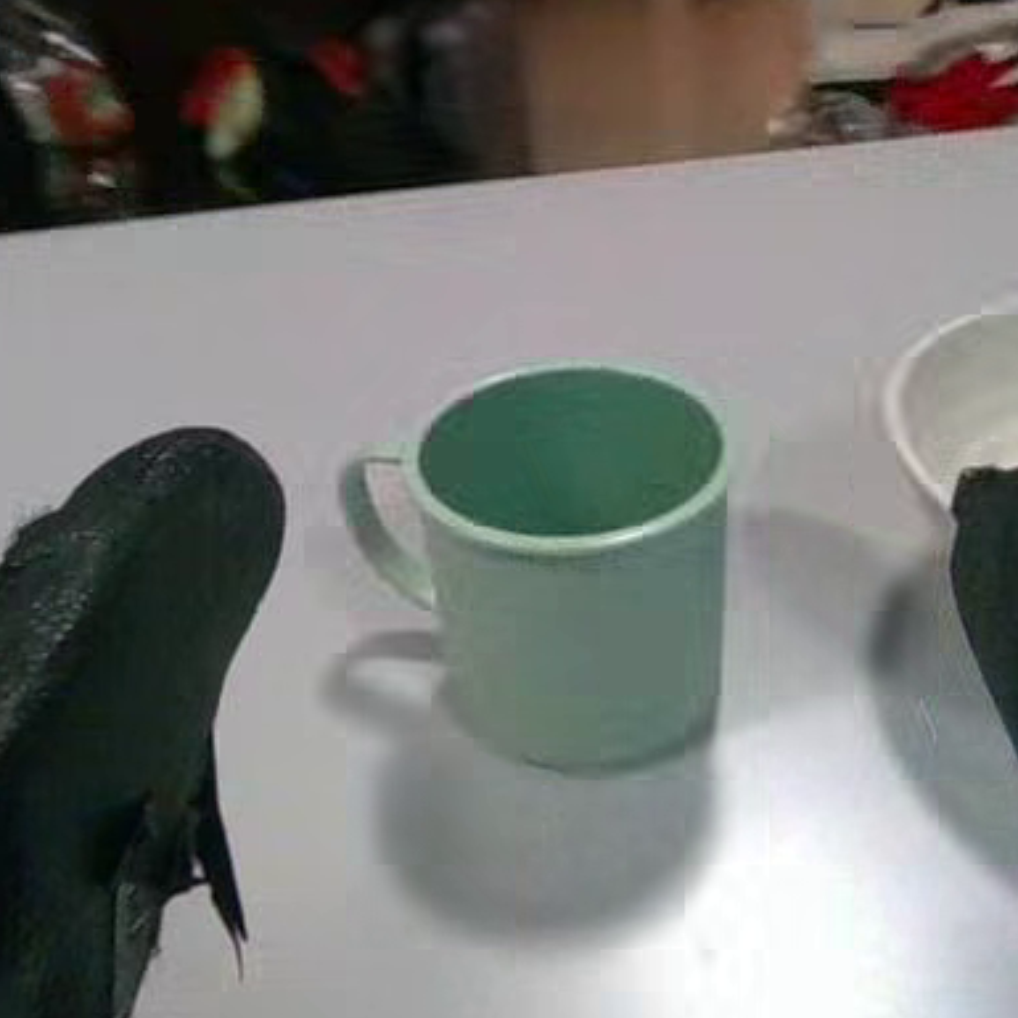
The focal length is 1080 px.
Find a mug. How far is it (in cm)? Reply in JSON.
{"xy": [569, 556], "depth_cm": 24.2}
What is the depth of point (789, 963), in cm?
24.2
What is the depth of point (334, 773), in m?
0.295
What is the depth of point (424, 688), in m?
0.316
